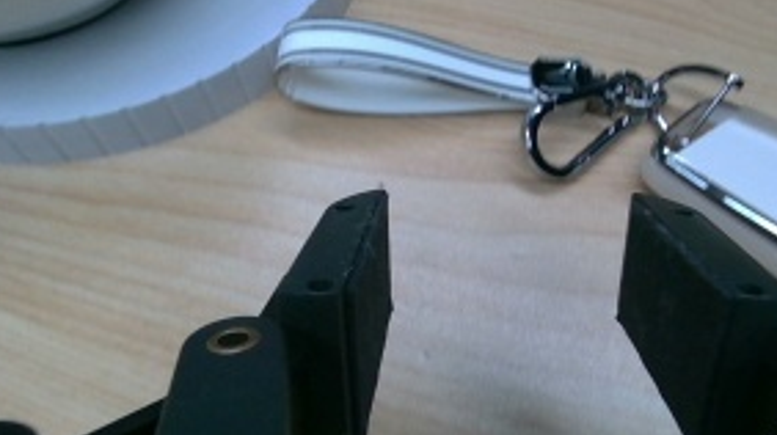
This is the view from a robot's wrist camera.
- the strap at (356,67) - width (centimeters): 2
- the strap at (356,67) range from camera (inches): 6
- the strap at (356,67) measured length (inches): 3
